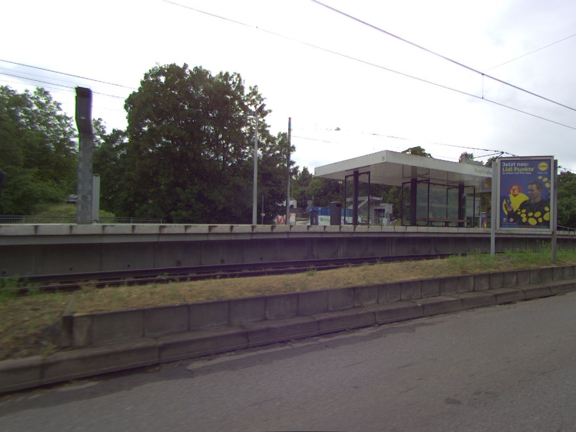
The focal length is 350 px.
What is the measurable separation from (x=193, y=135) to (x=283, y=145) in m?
8.75

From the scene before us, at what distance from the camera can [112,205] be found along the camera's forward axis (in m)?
32.0

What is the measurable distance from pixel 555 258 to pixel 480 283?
3948mm

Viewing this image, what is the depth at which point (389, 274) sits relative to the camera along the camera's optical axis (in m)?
6.34

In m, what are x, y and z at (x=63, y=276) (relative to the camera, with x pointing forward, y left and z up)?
(7.21, 4.41, -1.15)

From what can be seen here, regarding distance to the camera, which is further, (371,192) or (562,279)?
(371,192)

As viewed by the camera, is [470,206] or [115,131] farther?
[115,131]

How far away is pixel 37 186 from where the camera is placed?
42.7 m

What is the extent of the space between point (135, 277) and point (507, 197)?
929 centimetres

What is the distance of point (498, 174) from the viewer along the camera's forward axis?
9207mm

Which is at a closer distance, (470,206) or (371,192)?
(470,206)

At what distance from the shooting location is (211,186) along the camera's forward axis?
3170 centimetres

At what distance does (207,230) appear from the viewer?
30.7ft

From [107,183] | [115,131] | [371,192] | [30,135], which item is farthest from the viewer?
[371,192]

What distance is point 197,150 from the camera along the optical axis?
3007cm

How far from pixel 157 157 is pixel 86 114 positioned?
22.6 metres

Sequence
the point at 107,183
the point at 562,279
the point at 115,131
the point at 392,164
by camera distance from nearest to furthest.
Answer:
the point at 562,279 → the point at 392,164 → the point at 107,183 → the point at 115,131

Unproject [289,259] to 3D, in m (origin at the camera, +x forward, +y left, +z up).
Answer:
(11.10, -0.05, -1.29)

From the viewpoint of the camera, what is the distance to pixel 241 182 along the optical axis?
31.5 m

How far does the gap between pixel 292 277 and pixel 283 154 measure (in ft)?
93.9

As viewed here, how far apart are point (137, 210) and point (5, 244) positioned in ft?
76.4

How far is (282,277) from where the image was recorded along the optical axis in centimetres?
583

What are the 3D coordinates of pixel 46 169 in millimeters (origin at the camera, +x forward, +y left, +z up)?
(59681, 39050, 7287)
